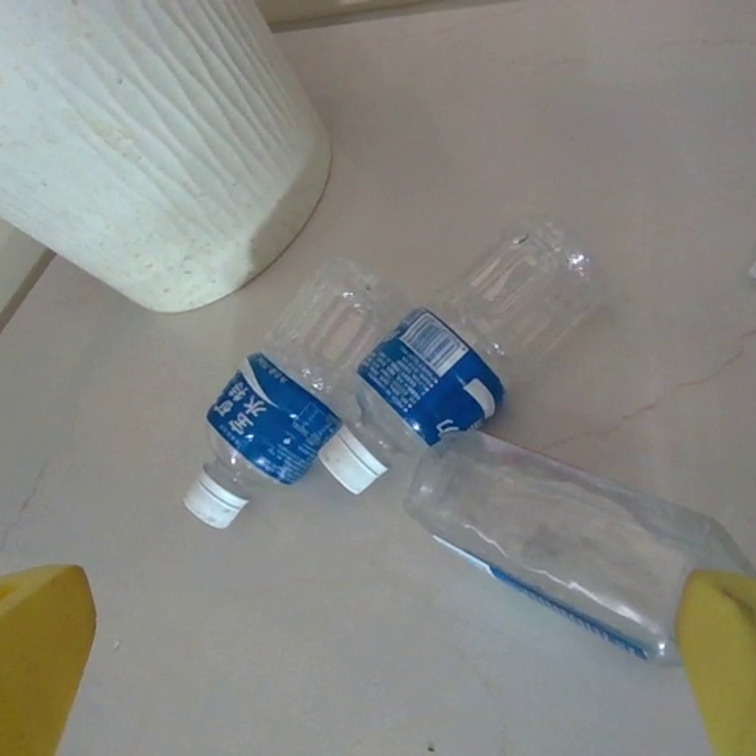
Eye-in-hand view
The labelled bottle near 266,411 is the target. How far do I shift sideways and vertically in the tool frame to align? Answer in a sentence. Go 5.9 cm left and 8.6 cm down.
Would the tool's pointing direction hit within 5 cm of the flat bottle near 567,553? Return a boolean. False
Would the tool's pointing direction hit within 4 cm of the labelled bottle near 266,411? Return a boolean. False
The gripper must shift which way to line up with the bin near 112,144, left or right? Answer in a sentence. It's left for the bin near 112,144.
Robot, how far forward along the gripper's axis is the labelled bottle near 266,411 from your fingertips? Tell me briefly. The labelled bottle near 266,411: 20.6 cm.
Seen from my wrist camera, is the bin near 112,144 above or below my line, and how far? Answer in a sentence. Offset is 3.4 cm up.
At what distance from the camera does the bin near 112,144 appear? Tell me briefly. Roughly 34.9 cm from the viewpoint.
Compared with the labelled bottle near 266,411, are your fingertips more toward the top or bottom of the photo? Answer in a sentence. The fingertips are nearer the bottom of the photo than the labelled bottle near 266,411.
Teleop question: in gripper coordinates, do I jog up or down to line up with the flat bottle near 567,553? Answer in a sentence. Go down.
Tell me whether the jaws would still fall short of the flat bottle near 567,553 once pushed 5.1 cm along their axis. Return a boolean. True
